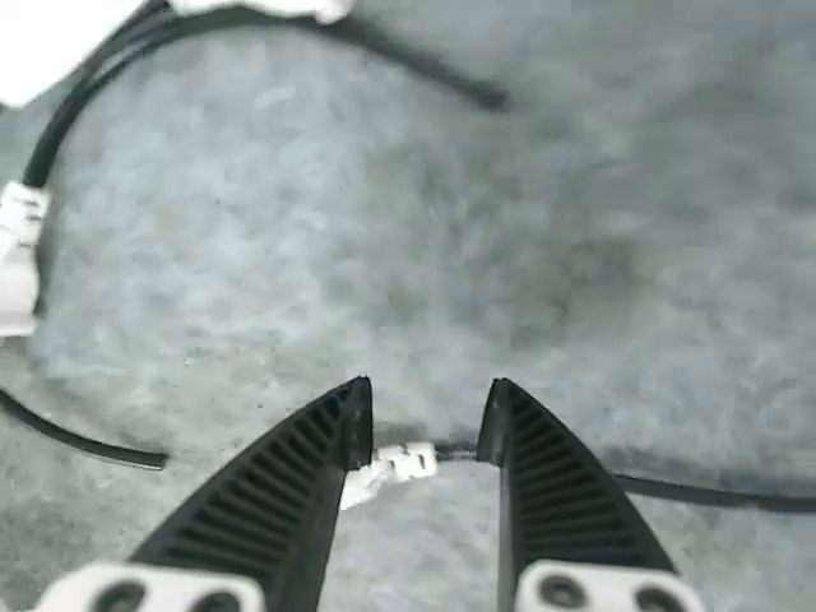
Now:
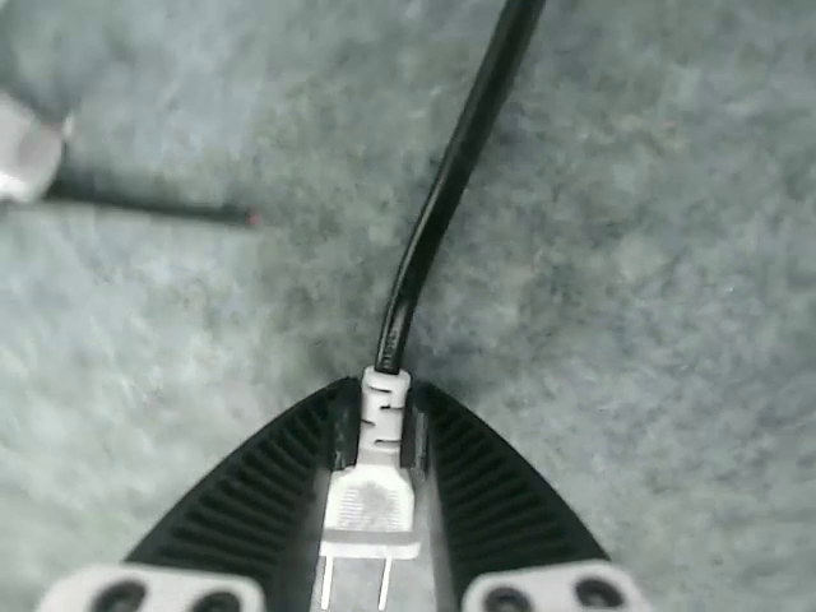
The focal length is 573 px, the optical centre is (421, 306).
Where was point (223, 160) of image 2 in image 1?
[498, 40]
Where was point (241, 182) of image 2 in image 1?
[504, 65]
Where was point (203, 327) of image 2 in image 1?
[413, 186]
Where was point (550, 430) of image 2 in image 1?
[685, 368]
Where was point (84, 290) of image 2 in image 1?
[321, 122]
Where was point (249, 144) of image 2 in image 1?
[526, 33]
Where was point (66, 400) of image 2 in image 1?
[256, 222]
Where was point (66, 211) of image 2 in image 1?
[338, 46]
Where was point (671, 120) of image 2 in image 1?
out of view
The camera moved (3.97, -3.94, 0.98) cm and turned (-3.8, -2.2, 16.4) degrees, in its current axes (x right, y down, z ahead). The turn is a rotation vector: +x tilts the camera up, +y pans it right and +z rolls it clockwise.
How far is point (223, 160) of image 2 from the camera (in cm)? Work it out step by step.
Match in image 1: (498, 40)
Lens distortion: small
Corrected for the turn = (498, 40) rotated by (3.8, 2.2, -16.4) degrees = (436, -23)
Shift in x = 436 - 223 = 213 px
Pixels from centre = 436 - 421 = 15 px
Depth = (focal length × move right - pixels from centre × move ahead) / shift = (573 × 3.97 - 15 × 0.98) / 213 = (2274.81 - 14.7) / 213 = 2260.11 / 213 = 10.6 cm
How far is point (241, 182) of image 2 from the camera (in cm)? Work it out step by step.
Match in image 1: (504, 65)
Lens distortion: small
Corrected for the turn = (504, 65) rotated by (3.8, 2.2, -16.4) degrees = (450, 1)
Shift in x = 450 - 241 = 209 px
Pixels from centre = 450 - 421 = 29 px
Depth = (focal length × move right - pixels from centre × move ahead) / shift = (573 × 3.97 - 29 × 0.98) / 209 = (2274.81 - 28.42) / 209 = 2246.39 / 209 = 10.7 cm
